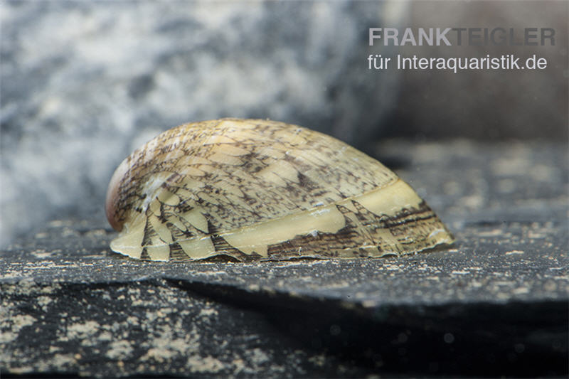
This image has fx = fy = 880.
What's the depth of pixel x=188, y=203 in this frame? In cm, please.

5.9

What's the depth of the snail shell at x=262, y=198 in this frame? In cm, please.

5.8

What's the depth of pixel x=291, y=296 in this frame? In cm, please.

4.9

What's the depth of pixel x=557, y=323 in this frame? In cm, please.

4.8

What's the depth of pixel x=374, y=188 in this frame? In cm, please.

6.0

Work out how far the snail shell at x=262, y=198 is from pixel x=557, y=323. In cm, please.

2.0

